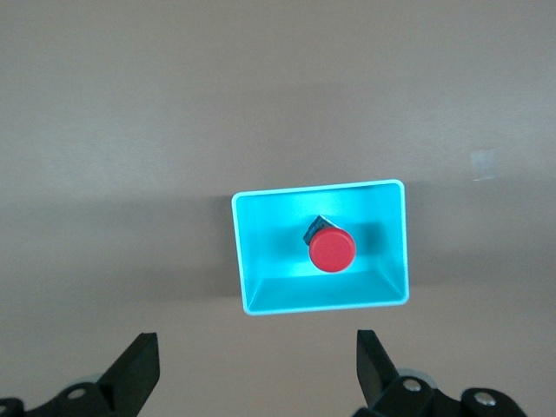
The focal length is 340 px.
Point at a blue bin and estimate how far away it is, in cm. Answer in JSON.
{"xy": [281, 280], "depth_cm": 36.4}
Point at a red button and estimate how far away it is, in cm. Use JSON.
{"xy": [331, 245], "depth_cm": 27.2}
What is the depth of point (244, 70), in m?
0.334
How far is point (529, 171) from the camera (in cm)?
33.7
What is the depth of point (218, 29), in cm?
32.9
